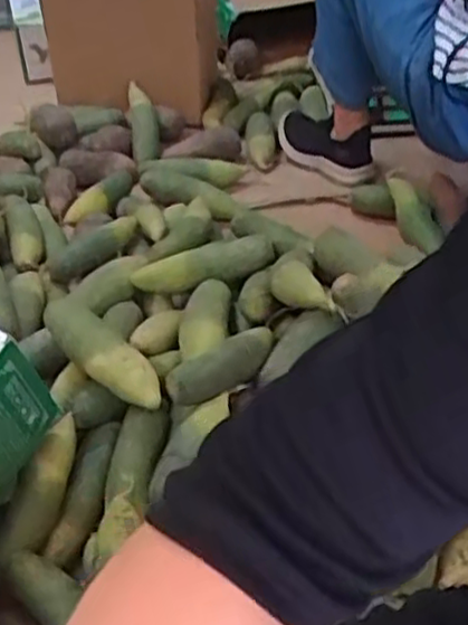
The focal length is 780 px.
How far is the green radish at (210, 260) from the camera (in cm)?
109.6
